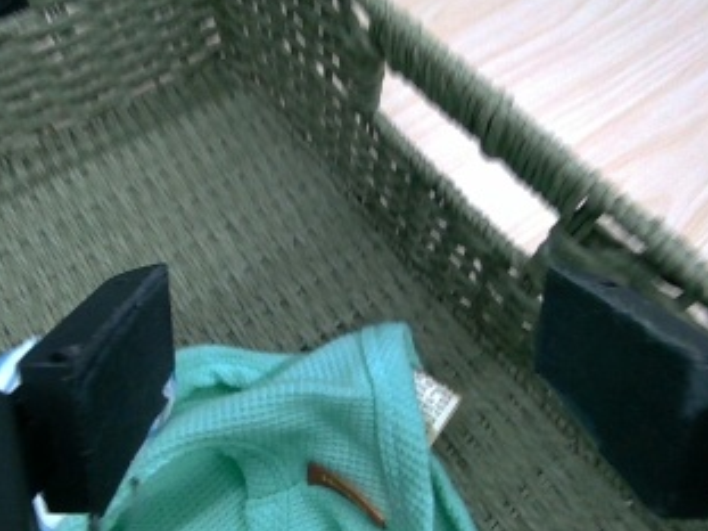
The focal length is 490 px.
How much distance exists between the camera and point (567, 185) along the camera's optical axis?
129 millimetres

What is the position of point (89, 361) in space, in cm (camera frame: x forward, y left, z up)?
(6.5, 3.7, -1.3)

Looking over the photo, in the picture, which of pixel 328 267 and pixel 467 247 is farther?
pixel 328 267

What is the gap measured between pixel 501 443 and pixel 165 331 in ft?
0.53

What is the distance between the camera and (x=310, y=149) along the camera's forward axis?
10.58 inches

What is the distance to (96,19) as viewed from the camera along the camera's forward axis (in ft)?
0.79

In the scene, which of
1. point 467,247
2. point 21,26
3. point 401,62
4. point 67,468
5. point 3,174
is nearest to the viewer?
point 67,468

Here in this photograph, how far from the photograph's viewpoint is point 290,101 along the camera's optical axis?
260mm

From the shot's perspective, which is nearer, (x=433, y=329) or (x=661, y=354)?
(x=661, y=354)

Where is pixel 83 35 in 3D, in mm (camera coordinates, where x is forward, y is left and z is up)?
(240, 140, 119)

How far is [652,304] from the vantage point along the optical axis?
0.272 feet

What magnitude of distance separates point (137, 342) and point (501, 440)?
0.17m

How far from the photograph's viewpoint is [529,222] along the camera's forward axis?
26.1cm

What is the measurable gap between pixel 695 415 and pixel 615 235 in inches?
2.84

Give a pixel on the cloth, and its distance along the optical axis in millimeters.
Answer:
[308, 443], 168 millimeters

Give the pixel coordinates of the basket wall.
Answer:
[308,58]

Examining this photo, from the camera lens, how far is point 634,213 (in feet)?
0.40

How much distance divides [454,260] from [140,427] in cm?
15.0

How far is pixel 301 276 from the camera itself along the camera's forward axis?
0.23 m
